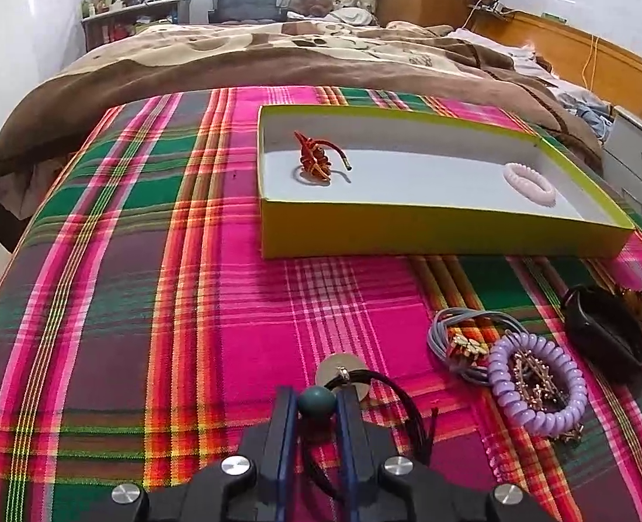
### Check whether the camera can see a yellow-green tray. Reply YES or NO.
YES

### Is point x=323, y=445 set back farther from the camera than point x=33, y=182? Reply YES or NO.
NO

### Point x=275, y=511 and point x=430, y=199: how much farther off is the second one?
approximately 17.7 cm

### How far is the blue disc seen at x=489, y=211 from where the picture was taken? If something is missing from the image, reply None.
None

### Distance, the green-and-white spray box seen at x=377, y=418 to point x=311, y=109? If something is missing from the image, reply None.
None

